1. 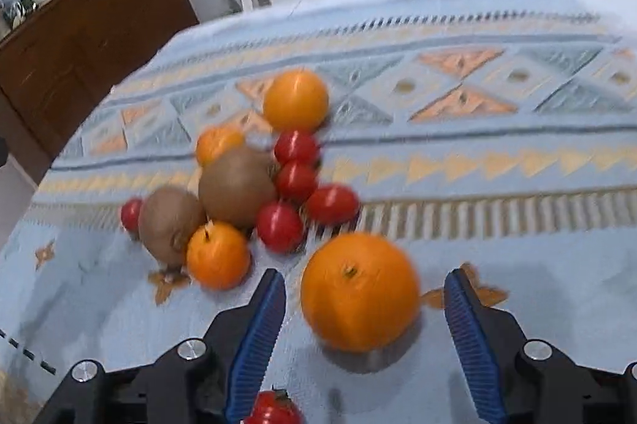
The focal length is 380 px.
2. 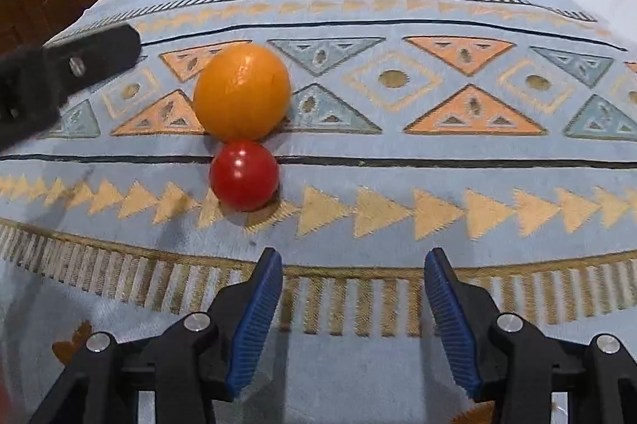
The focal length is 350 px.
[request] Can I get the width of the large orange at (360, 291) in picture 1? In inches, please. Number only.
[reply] 2.2
